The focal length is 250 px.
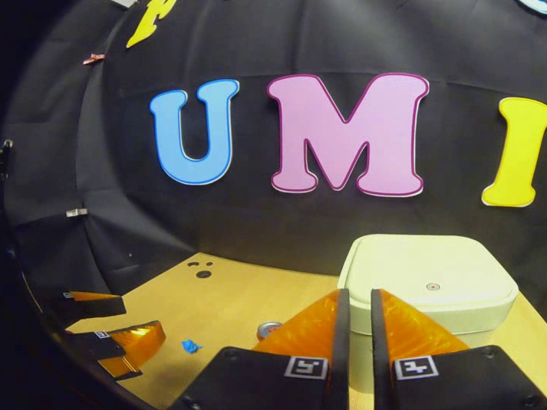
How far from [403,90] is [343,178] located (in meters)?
0.255

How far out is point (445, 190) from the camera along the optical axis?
0.441m

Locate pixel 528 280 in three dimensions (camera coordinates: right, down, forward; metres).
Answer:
(0.729, 0.301, 0.413)

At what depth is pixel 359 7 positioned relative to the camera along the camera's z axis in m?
0.354

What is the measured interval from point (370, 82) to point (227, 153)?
39.0cm

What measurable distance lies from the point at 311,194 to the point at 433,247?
0.337 metres

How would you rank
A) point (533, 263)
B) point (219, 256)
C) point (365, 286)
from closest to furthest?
point (365, 286), point (533, 263), point (219, 256)

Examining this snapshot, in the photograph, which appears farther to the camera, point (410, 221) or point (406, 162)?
point (410, 221)

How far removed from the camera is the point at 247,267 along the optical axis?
2.789ft

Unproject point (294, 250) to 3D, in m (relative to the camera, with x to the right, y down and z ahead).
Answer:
(0.057, 0.148, 0.708)

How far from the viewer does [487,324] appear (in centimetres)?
14.6

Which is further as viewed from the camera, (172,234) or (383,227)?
(172,234)

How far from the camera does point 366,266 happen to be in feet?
0.880

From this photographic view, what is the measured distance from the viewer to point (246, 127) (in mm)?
571

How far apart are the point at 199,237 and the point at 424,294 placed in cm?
79.1

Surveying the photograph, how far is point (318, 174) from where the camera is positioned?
1.798 feet

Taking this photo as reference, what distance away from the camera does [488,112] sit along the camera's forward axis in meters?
0.323
